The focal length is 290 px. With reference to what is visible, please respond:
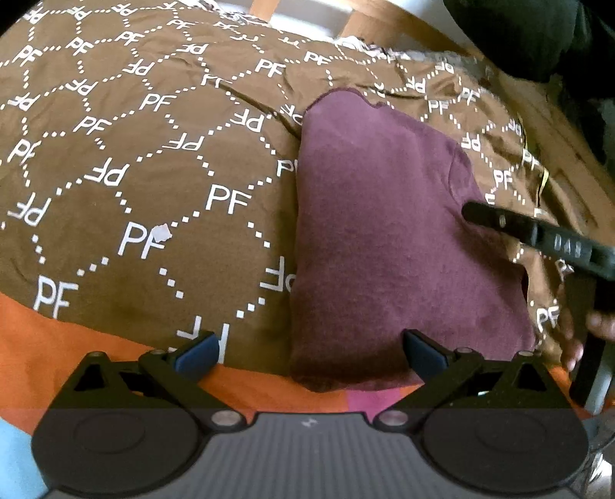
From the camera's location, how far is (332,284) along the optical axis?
6.15 inches

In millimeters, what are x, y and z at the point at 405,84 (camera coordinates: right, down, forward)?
(139, -268, 340)

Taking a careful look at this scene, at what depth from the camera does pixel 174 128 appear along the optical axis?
217 mm

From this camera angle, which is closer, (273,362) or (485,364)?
(485,364)

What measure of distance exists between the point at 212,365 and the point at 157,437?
7.9 cm

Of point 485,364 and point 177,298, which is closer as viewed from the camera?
point 485,364

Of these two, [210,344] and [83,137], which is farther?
[83,137]

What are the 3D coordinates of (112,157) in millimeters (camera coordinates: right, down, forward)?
(-159, -88, 177)

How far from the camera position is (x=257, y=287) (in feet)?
0.598

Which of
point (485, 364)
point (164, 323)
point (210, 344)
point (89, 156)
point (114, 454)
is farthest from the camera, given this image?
point (89, 156)

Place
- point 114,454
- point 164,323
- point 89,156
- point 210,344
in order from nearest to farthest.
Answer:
point 114,454, point 210,344, point 164,323, point 89,156

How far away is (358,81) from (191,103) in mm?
218

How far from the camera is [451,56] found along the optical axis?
1.303 feet

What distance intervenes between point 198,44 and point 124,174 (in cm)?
21.5

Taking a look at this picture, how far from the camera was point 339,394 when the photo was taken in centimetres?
15.7

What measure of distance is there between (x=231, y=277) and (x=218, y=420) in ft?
0.414

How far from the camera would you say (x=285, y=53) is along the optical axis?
0.282 metres

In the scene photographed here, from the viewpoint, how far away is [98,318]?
12.5cm

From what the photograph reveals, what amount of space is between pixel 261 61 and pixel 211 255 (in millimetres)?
254

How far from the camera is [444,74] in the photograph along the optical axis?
1.091ft

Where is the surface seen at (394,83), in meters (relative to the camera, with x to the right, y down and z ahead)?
(0.121, -0.263, 0.335)

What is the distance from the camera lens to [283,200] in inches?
8.85

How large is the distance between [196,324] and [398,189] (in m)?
0.160
